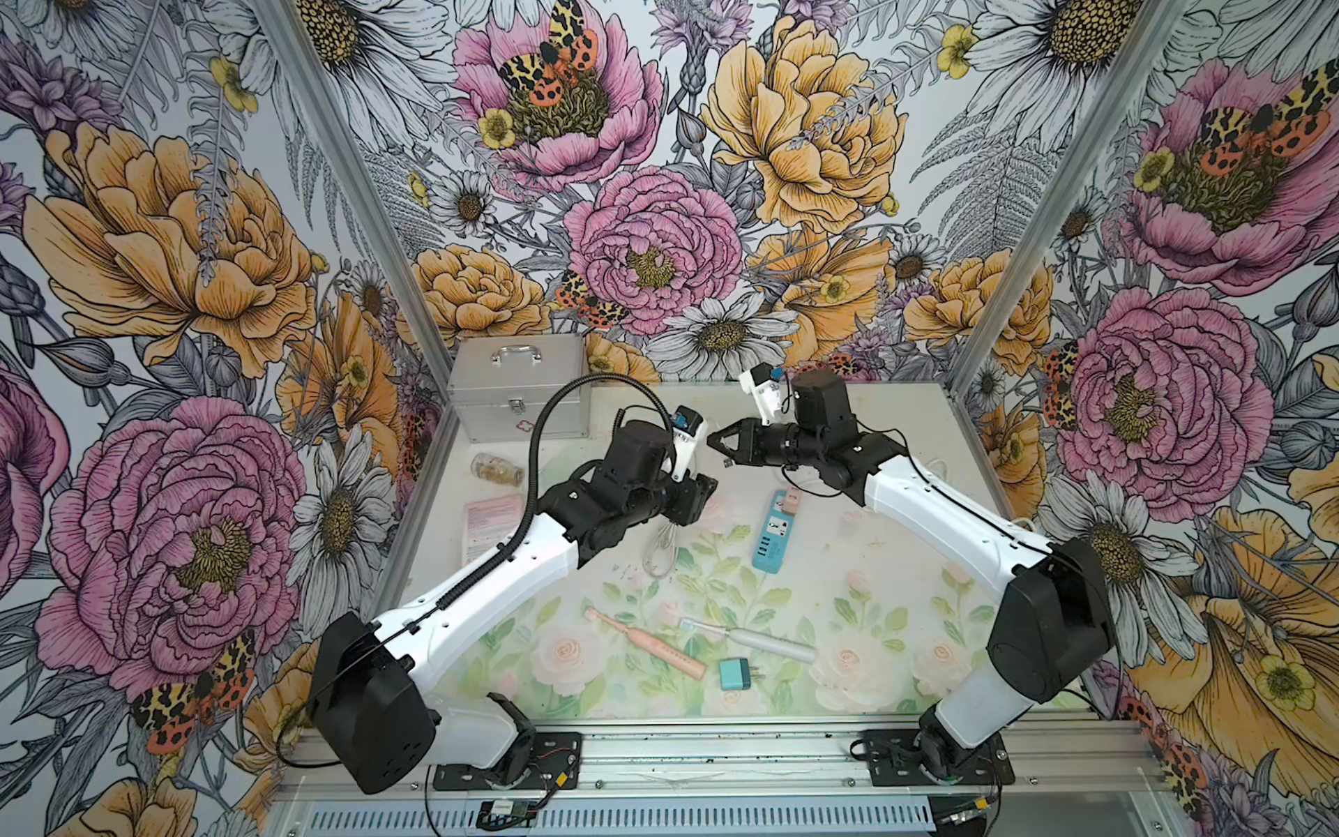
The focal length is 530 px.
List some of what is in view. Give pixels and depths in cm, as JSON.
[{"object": "pink electric toothbrush", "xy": [683, 660], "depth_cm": 82.6}, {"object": "teal plug adapter", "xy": [735, 673], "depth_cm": 81.3}, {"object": "small clear jar", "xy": [484, 466], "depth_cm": 104.6}]
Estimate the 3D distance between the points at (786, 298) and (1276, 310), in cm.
69.2
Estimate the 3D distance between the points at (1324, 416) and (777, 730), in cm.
74.6
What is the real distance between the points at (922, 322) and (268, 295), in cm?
116.6
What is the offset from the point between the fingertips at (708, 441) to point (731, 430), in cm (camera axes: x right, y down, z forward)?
3.1, -1.7, -3.7
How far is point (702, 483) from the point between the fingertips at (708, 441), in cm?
12.4
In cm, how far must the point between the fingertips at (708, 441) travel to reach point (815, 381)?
21.3
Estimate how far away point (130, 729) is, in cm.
54.1
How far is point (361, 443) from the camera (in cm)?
93.1
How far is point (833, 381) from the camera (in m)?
0.642
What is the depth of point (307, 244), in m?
0.787
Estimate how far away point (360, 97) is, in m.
0.813
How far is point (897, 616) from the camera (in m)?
0.897
